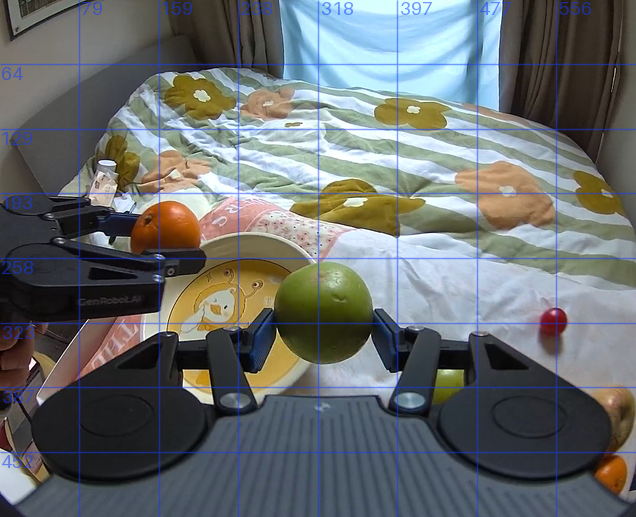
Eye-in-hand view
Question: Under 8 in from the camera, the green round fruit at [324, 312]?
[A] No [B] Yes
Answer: [B] Yes

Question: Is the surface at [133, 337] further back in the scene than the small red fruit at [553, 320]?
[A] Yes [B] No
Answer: [A] Yes

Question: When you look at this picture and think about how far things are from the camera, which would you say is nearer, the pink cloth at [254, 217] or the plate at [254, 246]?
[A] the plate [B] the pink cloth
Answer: [A] the plate

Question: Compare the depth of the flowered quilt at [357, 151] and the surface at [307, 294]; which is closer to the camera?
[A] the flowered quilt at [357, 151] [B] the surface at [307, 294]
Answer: [B] the surface at [307, 294]

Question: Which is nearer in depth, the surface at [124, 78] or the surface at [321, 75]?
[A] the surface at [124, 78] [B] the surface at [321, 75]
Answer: [A] the surface at [124, 78]

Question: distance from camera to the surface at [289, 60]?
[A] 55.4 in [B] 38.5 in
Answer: [A] 55.4 in

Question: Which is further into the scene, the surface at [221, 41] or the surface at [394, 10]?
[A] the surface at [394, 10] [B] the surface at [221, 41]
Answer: [B] the surface at [221, 41]

